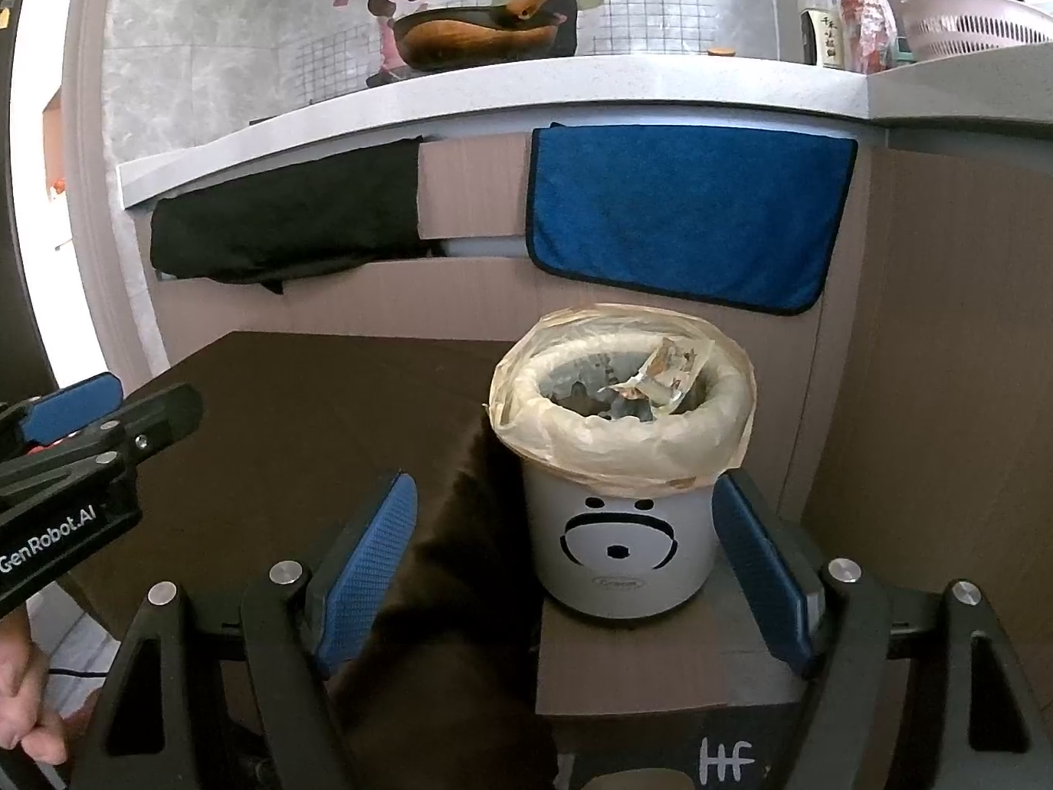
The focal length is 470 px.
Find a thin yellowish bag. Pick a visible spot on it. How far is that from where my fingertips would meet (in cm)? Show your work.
Where the fingertips would meet: pixel (568, 477), depth ≈ 12.9 cm
Thin yellowish bag: pixel (621, 435), depth ≈ 37.5 cm
Forward = object depth − fingertip depth = 37.5 − 12.9 = 24.6 cm
Right of the fingertips ≈ 4.5 cm
Down from the fingertips ≈ 3.4 cm
Straight-line distance = √(forward² + right² + down²) = √(24.6² + 4.5² + 3.4²) = 25.2 cm
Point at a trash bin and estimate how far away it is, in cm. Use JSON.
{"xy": [625, 504], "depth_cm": 39.8}
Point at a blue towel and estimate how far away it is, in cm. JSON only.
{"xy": [690, 212], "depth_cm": 50.0}
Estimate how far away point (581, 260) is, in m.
0.55
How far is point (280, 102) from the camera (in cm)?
108.8
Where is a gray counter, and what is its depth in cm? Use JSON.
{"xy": [491, 105], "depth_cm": 47.5}
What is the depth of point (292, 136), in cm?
52.8
